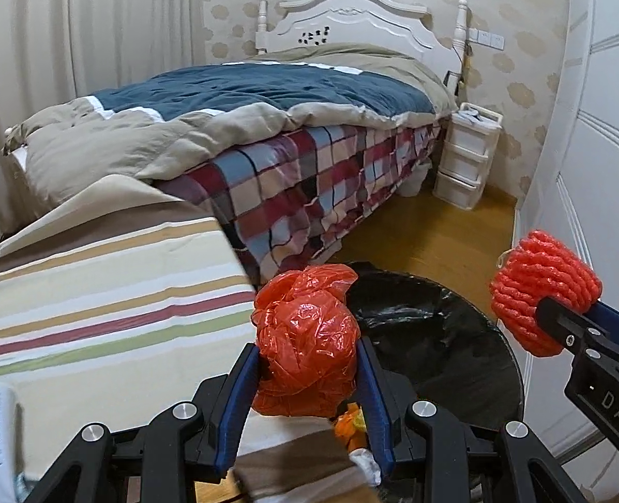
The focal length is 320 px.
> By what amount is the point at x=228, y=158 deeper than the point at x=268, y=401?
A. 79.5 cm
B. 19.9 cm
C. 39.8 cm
C.
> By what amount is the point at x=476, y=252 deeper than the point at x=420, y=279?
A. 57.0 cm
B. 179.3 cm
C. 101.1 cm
C.
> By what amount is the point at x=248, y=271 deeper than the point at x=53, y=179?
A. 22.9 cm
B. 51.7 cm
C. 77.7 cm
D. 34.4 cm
A.
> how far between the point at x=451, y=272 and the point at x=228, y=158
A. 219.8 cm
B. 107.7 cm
B.
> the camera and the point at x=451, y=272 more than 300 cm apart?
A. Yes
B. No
B.
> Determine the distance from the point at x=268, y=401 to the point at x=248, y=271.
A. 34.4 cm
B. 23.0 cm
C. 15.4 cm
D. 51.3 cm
D.
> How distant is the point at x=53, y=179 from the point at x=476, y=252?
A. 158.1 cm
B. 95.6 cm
A.
